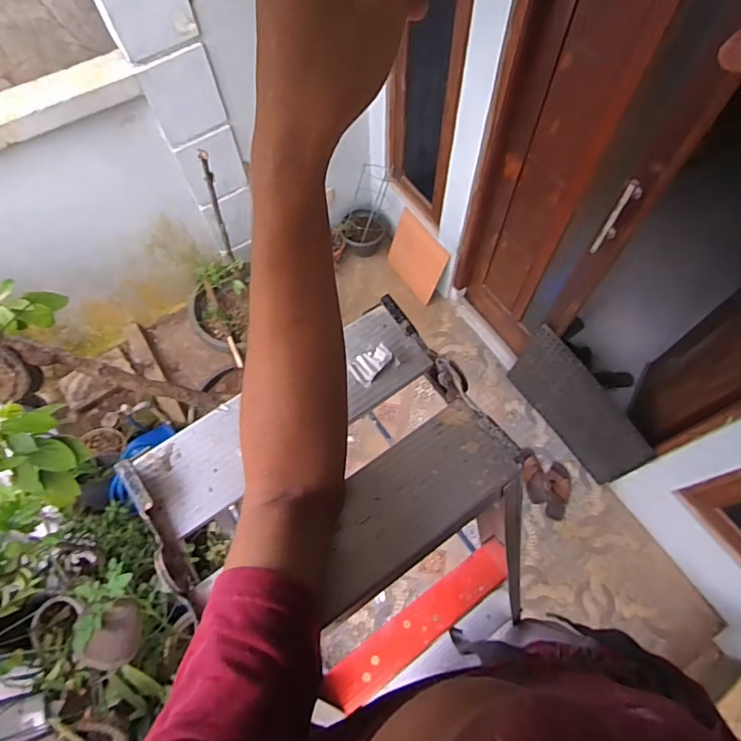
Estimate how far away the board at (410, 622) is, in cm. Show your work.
Opposite edges: (327, 702), (505, 552)
Real span ~ 29.3 cm
Span in pixels = sqrt((505 - 327)**2 + (702 - 552)**2) = 233 px
Focal length ~ 480 px
Depth = focal length * real span / span in pixels = 480 * 29.3 / 233 = 60.4 cm
